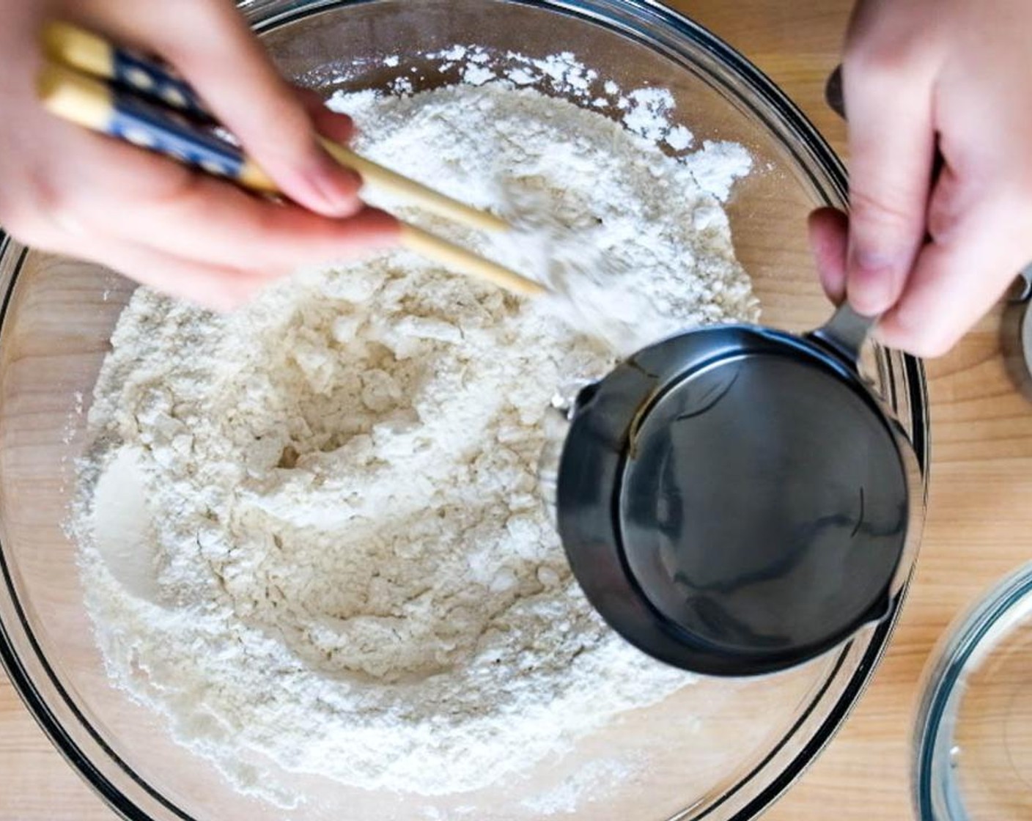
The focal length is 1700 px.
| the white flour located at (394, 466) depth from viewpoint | 47cm |
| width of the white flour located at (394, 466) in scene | 19cm |
